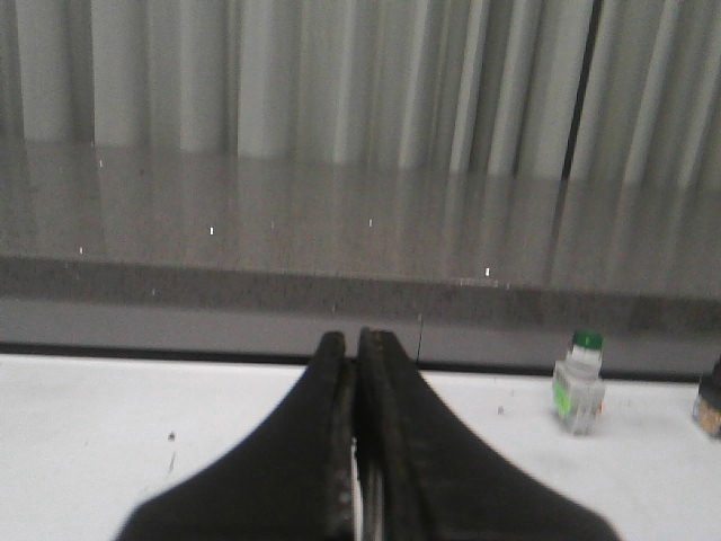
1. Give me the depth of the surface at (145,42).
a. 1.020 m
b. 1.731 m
a
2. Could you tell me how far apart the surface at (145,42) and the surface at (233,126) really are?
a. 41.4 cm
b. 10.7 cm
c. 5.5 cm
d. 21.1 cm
d
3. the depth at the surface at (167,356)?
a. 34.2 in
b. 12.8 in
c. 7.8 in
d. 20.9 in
d
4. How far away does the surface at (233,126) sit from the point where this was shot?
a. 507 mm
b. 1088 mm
b
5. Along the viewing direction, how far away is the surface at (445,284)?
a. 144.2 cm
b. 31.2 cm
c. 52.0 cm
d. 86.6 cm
c
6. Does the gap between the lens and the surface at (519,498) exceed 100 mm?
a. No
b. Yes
a
